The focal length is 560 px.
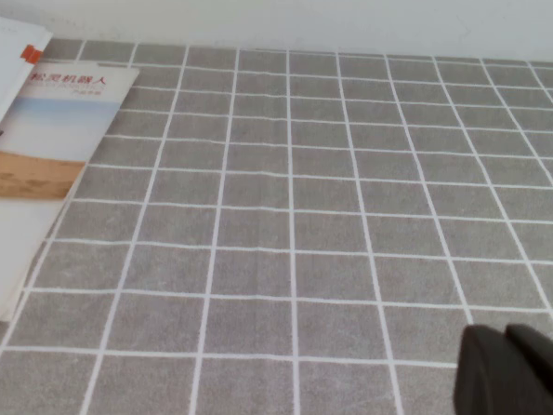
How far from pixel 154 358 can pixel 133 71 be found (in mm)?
307

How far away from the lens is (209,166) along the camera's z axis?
0.41m

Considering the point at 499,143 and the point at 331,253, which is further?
the point at 499,143

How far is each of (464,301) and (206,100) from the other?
0.27 m

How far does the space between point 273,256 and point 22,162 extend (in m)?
0.19

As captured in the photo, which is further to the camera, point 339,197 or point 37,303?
point 339,197

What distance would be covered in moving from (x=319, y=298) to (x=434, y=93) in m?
0.28

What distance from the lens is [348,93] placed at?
0.51m

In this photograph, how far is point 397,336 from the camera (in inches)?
11.92

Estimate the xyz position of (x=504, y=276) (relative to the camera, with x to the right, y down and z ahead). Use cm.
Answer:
(13.8, 4.2, 34.4)

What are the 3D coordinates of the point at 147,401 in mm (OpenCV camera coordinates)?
(-60, 90, 263)

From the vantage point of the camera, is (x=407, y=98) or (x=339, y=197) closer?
(x=339, y=197)

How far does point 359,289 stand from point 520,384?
0.24 m

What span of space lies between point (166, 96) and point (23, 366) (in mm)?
271

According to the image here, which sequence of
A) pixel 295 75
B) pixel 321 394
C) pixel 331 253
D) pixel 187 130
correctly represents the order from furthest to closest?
pixel 295 75 > pixel 187 130 > pixel 331 253 > pixel 321 394

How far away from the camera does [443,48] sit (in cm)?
57.6

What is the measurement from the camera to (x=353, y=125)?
467 mm

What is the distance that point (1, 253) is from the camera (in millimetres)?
326

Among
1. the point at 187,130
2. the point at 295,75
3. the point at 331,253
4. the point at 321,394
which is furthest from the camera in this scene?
the point at 295,75

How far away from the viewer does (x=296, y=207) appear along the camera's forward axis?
38.0 cm

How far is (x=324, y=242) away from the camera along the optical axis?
0.35 m

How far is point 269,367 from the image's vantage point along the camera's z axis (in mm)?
282

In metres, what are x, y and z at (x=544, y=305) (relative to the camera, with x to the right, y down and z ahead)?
(0.155, 0.057, 0.328)
